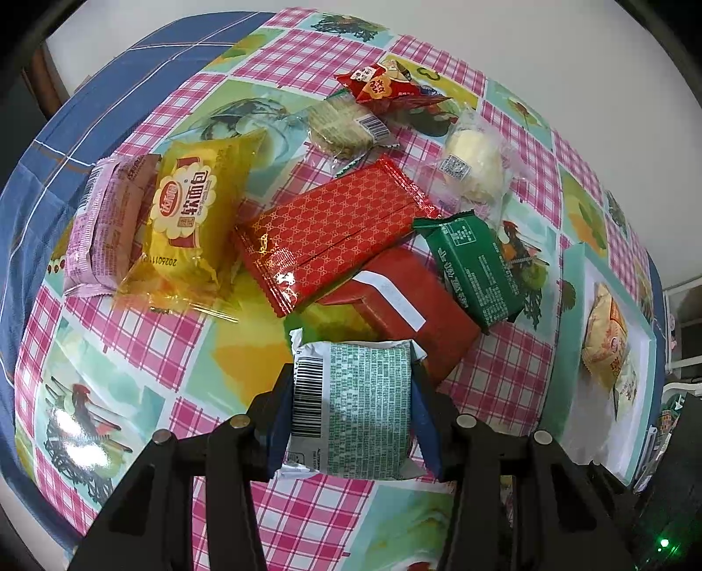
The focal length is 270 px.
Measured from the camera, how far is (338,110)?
0.517ft

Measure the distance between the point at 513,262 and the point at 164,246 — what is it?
23.4 centimetres

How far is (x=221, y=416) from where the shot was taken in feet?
0.41

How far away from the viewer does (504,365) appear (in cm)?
16.7

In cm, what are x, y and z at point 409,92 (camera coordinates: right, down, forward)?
(4.2, -14.9, 14.5)

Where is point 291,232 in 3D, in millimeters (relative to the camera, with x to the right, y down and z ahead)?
(-33, -39, 143)

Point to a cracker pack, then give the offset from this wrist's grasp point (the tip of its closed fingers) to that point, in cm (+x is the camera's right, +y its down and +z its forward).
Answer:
(341,122), offset (-0.6, -15.8, 2.6)

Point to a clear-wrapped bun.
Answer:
(475,162)

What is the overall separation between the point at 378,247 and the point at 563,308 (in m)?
0.18

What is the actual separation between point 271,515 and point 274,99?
0.30 metres

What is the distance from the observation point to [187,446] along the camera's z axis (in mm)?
65

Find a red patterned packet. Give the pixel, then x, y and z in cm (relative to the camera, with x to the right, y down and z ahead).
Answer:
(330, 232), at (-1.1, -3.9, 14.7)

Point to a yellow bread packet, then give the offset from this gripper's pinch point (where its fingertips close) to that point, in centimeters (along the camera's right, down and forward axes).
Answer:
[194,219], offset (-7.2, -7.3, -2.5)

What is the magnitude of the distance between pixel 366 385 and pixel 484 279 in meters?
0.10

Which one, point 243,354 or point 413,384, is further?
point 243,354

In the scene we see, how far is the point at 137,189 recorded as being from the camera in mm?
125

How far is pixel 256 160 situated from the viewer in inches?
6.36

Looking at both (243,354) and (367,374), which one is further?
(243,354)

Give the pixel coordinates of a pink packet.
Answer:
(105, 225)

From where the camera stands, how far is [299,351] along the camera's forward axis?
0.352 feet

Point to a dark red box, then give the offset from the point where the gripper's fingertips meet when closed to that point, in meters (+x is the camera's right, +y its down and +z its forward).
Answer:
(407,302), offset (0.029, -0.034, 0.003)

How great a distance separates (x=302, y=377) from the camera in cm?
10.4

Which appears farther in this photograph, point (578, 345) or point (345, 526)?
point (578, 345)
